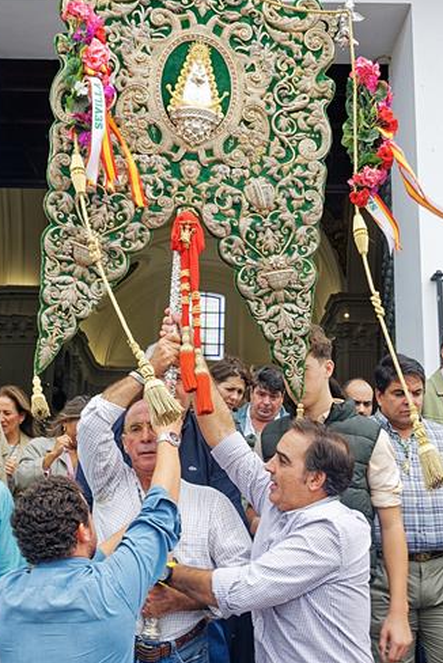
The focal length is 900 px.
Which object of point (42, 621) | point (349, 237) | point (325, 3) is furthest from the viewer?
point (349, 237)

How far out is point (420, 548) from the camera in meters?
3.68

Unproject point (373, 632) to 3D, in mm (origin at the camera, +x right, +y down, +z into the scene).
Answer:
(608, 1207, 3583)

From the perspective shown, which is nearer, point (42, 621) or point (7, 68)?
point (42, 621)

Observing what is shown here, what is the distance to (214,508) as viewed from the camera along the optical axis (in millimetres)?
3050

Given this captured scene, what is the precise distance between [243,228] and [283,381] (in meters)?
0.80

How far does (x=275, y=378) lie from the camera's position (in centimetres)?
453

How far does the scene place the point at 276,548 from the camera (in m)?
2.65

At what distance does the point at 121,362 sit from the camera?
52.3 feet

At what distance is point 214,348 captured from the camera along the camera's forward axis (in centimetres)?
1358

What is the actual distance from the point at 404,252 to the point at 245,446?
3.75 metres

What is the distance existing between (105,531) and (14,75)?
624 centimetres

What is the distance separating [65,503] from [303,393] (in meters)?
1.79

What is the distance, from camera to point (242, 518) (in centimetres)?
334

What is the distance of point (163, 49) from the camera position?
4480mm

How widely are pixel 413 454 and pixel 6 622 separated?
2.16m

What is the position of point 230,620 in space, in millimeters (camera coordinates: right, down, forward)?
(38, 1231, 3789)

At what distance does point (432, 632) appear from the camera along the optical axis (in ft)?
11.8

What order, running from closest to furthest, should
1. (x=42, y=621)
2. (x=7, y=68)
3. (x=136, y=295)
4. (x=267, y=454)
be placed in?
(x=42, y=621) → (x=267, y=454) → (x=7, y=68) → (x=136, y=295)

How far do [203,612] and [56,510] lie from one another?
0.85 metres

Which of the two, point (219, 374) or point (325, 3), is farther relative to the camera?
point (325, 3)

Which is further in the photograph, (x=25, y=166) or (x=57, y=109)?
(x=25, y=166)

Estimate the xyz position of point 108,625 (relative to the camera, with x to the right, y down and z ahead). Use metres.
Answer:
(-0.28, 0.73, 2.20)
